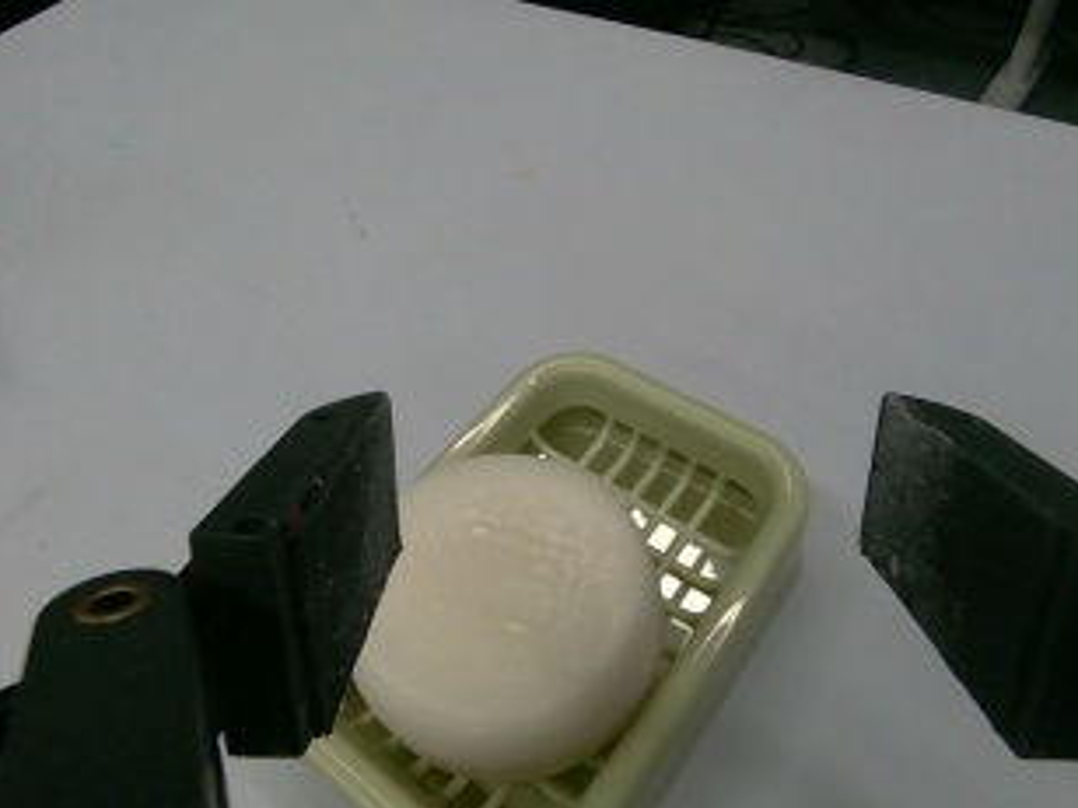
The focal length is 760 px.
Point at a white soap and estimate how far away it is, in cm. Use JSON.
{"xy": [512, 613], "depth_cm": 14.6}
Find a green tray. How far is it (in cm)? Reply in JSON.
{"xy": [740, 473], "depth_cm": 19.0}
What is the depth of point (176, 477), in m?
0.24
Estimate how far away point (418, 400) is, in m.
0.25
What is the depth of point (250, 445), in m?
0.24
